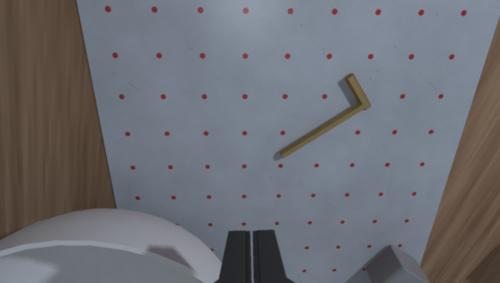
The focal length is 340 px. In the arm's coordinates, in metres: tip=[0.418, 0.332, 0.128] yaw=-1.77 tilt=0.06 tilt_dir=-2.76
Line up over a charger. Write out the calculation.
Charger: at (395, 267)
Spot straight below the gripper: (243, 136)
Error right in the picture ≈ 0.105 m
Error up in the picture ≈ -0.100 m
Picture right, in the arm's axes = (cos(yaw), sin(yaw)) = (cos(-1.77), sin(-1.77)) = (-0.198, -0.980)
Picture up, in the arm's axes = (-sin(yaw), cos(yaw)) = (0.980, -0.198)
Move = error right × picture right + error up × picture up = 0.105 × (-0.198, -0.980) + (-0.100) × (0.980, -0.198) = (-0.119, -0.083) m
Goal = tip + move = (0.418, 0.332) + (-0.119, -0.083) = (0.299, 0.249) m
Length of the move = √((-0.119)² + (-0.083)²) = 0.145 m
Lined up to begin with (within 0.02 m)? 0.145 ≥ 0.02, so no
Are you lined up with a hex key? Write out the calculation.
Hex key: at (335, 121)
Spot straight below the gripper: (243, 136)
Error right in the picture ≈ 0.056 m
Error up in the picture ≈ 0.010 m
Picture right, in the arm's axes = (cos(yaw), sin(yaw)) = (cos(-1.77), sin(-1.77)) = (-0.198, -0.980)
Picture up, in the arm's axes = (-sin(yaw), cos(yaw)) = (0.980, -0.198)
Move = error right × picture right + error up × picture up = 0.056 × (-0.198, -0.980) + 0.010 × (0.980, -0.198) = (-0.001, -0.057) m
Goal = tip + move = (0.418, 0.332) + (-0.001, -0.057) = (0.417, 0.275) m
Length of the move = √((-0.001)² + (-0.057)²) = 0.057 m
Lined up (within 0.02 m)? 0.057 ≥ 0.02, so no
